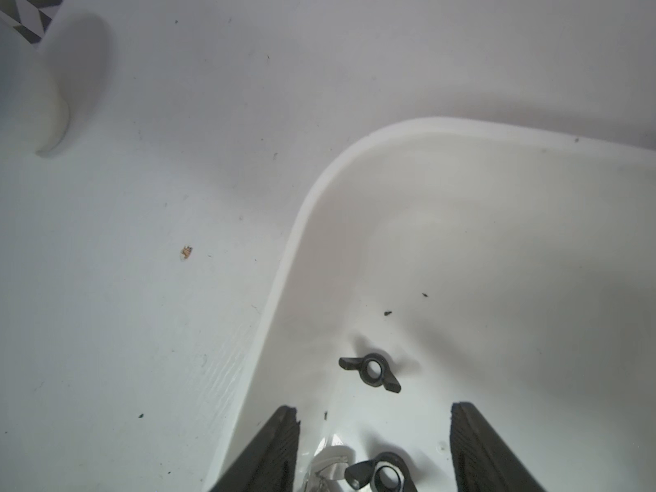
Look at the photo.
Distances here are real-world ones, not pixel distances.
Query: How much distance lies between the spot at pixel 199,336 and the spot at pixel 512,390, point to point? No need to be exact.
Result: About 7 inches, straight-line.
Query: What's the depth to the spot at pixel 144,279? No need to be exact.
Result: Looks like 8 inches.
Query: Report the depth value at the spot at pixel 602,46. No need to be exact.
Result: Looks like 5 inches.
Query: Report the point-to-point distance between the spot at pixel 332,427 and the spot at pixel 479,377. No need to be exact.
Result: Straight line: 3 inches.
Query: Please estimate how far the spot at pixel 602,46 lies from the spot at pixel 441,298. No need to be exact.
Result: I'd say 6 inches.
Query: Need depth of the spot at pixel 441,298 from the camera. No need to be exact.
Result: It's about 5 inches away.
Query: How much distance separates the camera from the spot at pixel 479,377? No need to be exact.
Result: It's about 5 inches away.
